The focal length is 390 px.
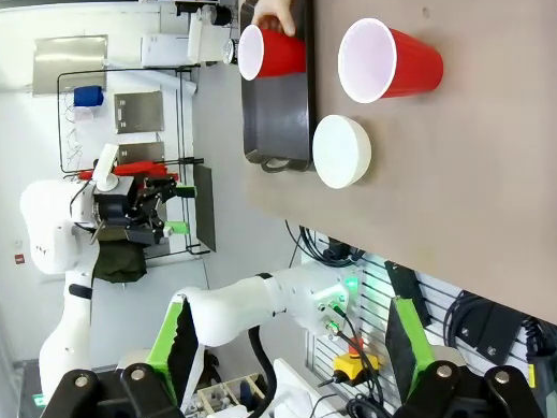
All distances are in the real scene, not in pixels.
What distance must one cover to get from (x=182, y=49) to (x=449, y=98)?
3.585 meters

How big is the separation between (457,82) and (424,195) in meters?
0.156

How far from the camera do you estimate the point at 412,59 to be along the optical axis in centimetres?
39.3

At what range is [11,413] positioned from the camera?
11.037ft

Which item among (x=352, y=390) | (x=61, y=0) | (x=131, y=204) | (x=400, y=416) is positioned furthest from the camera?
(x=61, y=0)

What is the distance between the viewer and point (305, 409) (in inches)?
39.47

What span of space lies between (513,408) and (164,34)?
3984mm

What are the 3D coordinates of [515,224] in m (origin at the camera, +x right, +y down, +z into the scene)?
(0.264, 0.018, 0.379)

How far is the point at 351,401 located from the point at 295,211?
51.9 cm

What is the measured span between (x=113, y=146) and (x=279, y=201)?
383 mm

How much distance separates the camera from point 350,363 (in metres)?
0.823

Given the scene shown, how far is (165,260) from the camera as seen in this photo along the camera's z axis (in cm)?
403.4

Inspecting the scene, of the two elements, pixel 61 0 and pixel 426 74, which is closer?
pixel 426 74

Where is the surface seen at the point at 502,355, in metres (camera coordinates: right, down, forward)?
(0.364, 0.241, 0.533)

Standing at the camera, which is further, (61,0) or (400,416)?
(61,0)

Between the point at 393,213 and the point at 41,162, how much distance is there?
4.017m

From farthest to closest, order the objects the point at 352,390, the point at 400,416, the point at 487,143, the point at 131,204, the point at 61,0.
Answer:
1. the point at 61,0
2. the point at 352,390
3. the point at 131,204
4. the point at 487,143
5. the point at 400,416

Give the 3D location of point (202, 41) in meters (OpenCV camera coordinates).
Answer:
(-0.622, -1.353, 2.923)

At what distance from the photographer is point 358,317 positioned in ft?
2.879

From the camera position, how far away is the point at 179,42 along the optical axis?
3.500 m

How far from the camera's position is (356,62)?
437 millimetres

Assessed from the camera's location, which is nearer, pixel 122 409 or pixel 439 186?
pixel 122 409

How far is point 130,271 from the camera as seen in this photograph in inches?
143.90
